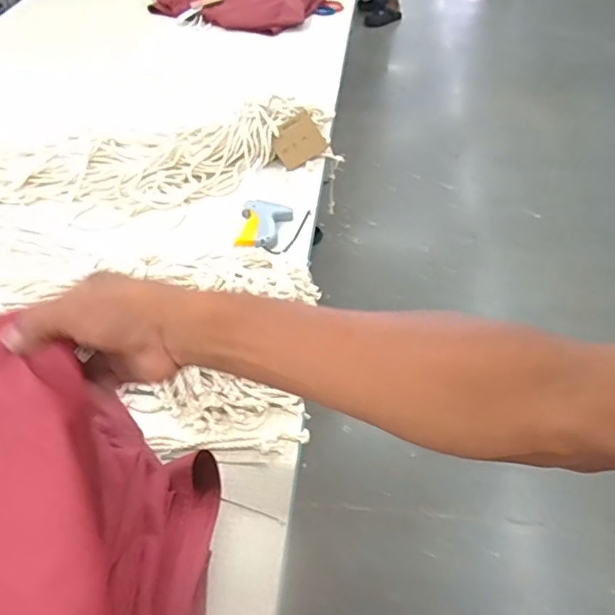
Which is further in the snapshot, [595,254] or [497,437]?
[595,254]

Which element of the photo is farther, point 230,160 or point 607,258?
point 607,258

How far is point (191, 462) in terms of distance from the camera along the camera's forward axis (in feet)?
1.73

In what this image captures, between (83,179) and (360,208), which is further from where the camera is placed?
(360,208)

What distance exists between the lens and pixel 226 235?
916 mm

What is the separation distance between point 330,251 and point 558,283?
2.698 feet

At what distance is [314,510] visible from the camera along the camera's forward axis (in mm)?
1312

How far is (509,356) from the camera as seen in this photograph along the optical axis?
30.3 cm

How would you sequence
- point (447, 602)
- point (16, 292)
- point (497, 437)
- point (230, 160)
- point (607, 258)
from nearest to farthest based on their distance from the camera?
point (497, 437), point (16, 292), point (230, 160), point (447, 602), point (607, 258)

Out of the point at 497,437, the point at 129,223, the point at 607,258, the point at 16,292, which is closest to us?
the point at 497,437

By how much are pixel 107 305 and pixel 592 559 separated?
53.72 inches

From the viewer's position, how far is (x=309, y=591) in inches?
47.34

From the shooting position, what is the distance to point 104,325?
0.32 metres

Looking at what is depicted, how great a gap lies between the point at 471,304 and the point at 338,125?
105.0cm

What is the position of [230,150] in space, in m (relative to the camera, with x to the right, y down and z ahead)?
(-0.152, -0.311, 1.043)

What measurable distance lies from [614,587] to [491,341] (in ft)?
4.13

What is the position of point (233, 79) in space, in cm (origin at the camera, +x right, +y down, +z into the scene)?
(-23.4, -72.5, 167.3)

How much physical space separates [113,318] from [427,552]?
1.21m

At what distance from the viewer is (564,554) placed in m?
1.26

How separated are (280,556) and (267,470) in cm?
9.8

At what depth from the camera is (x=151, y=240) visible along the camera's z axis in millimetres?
919

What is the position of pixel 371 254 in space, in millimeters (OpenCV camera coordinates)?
(241, -198, 1969)

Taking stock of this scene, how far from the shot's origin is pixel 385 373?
30.7 centimetres
